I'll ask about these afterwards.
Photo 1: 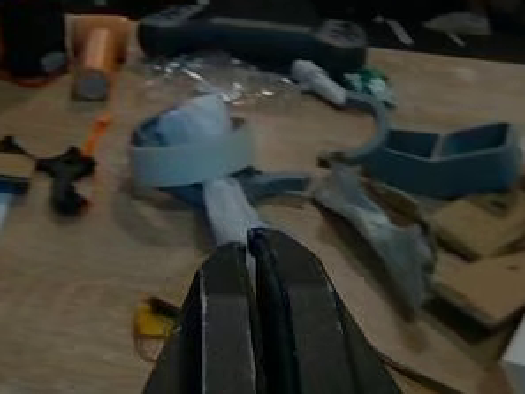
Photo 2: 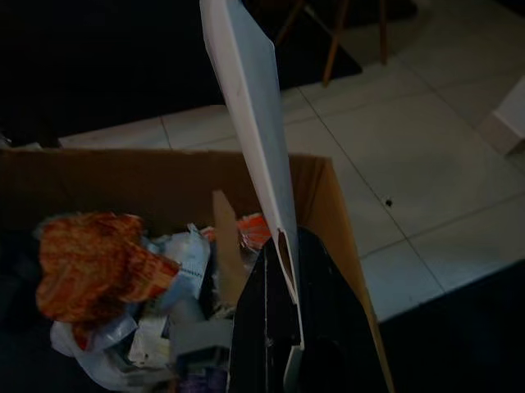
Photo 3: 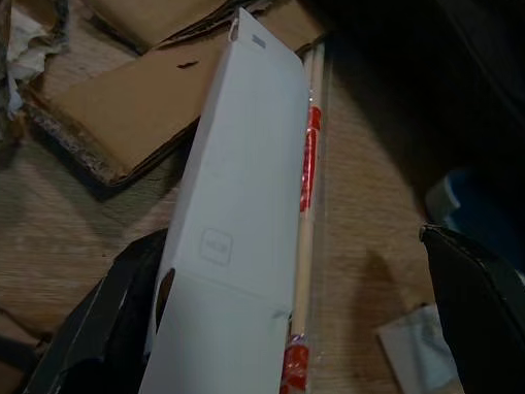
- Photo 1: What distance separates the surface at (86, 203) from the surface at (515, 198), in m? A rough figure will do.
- About 0.26 m apart.
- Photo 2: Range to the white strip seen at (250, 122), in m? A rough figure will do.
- Approximately 0.07 m.
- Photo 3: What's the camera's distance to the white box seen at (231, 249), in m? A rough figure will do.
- Approximately 0.09 m.
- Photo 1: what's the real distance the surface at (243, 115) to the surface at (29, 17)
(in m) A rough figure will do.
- Roughly 0.19 m in a straight line.
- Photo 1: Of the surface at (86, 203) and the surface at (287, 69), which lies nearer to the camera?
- Looks like the surface at (86, 203).
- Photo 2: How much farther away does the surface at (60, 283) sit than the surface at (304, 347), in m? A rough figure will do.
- The gap is 0.25 m.
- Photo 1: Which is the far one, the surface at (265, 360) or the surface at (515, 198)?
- Farther: the surface at (515, 198)
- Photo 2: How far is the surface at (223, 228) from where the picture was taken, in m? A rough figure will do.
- Depth: 0.39 m.
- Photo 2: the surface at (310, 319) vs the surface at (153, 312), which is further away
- That would be the surface at (153, 312).
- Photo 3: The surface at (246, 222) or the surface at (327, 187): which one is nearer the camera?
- The surface at (246, 222) is nearer the lens.
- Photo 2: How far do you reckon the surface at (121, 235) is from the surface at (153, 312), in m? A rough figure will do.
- Just about 0.09 m.
